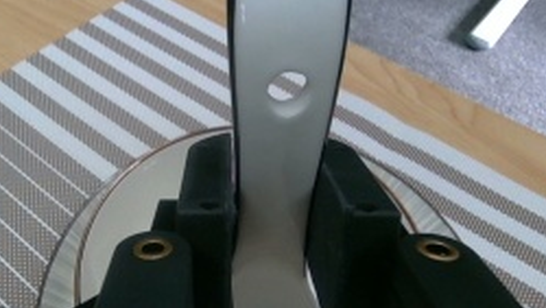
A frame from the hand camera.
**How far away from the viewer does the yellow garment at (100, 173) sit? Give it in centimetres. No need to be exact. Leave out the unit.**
Not in frame.

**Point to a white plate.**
(86, 243)

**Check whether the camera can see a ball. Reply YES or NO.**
NO.

